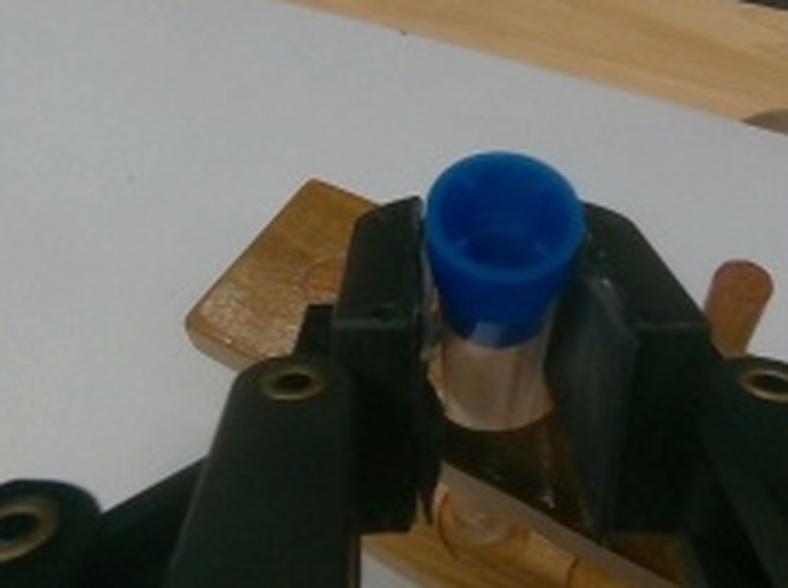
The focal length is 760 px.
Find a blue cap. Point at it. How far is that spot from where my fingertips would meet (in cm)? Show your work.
Where the fingertips would meet: pixel (472, 270), depth ≈ 11.2 cm
Blue cap: pixel (502, 215), depth ≈ 9.1 cm
Ahead = object depth - fingertip depth = 9.1 - 11.2 = -2.1 cm
Right of the fingertips ≈ 0.2 cm
Down from the fingertips ≈ -0.8 cm
Straight-line distance = √(ahead² + right² + down²) = √((-2.1)² + 0.2² + (-0.8)²) = 2.3 cm
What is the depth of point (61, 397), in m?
0.212
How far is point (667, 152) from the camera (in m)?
0.250
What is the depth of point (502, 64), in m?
0.286
